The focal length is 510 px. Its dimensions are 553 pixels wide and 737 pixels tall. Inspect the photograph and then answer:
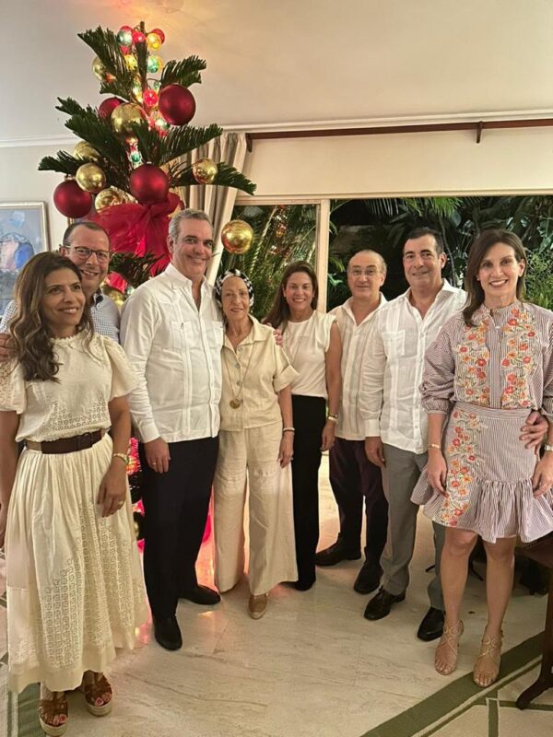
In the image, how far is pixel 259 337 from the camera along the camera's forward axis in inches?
81.4

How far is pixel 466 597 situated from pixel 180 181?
2352 millimetres

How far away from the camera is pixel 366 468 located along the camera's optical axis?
240cm

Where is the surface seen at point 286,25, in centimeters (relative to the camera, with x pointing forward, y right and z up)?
(266, 5, 179)

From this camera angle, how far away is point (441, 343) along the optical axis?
178cm

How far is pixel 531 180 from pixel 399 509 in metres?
2.88

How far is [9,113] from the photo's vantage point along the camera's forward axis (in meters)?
3.96

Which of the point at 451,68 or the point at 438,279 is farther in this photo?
the point at 451,68

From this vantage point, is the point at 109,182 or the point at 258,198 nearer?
the point at 109,182

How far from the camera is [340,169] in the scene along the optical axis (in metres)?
4.00

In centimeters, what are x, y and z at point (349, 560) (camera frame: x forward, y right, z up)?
(266, 38, -100)

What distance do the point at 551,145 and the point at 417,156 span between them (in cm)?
93

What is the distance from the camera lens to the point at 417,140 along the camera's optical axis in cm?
381

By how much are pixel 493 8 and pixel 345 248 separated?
6.80 feet

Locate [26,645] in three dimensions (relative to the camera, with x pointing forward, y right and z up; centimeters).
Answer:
(145, -71, -79)

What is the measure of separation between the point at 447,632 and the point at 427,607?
0.38 m

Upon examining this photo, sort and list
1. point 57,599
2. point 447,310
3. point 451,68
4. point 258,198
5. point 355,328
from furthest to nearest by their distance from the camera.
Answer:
point 258,198, point 451,68, point 355,328, point 447,310, point 57,599

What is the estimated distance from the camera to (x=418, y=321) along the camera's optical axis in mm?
2010

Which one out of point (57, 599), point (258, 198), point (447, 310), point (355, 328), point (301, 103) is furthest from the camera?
point (258, 198)

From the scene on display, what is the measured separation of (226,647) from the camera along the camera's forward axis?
198 cm

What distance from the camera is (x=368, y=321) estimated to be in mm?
2330

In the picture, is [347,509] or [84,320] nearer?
[84,320]

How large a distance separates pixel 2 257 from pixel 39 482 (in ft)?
13.1
